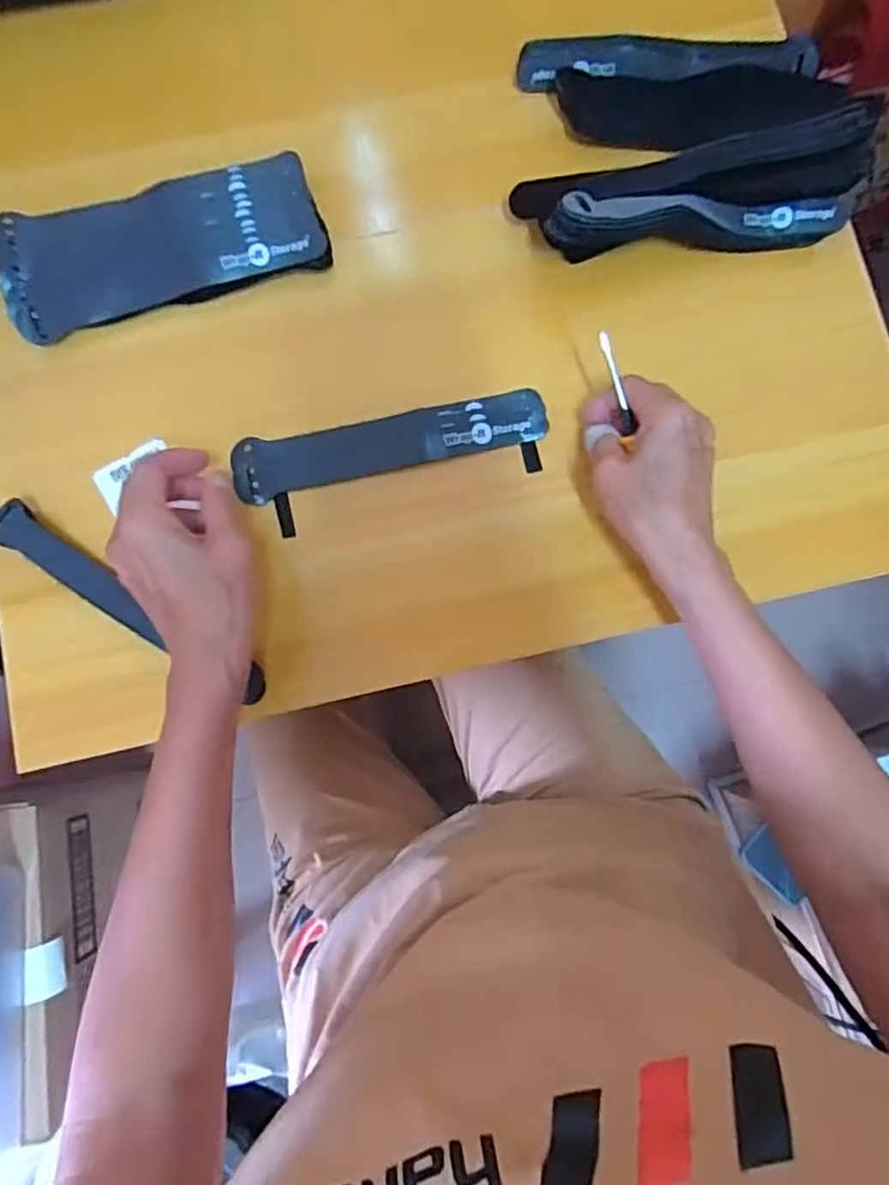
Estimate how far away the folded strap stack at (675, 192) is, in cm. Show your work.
Edges: (509, 210), (881, 115)
Real size ≈ 24.3 cm
Size in the image = √((881 - 509)² + (210 - 115)²) = 384 px
Focal length ≈ 670 px
Distance from the camera = focal length × real size / size in the image = 670 × 24.3 / 384 = 42.4 cm
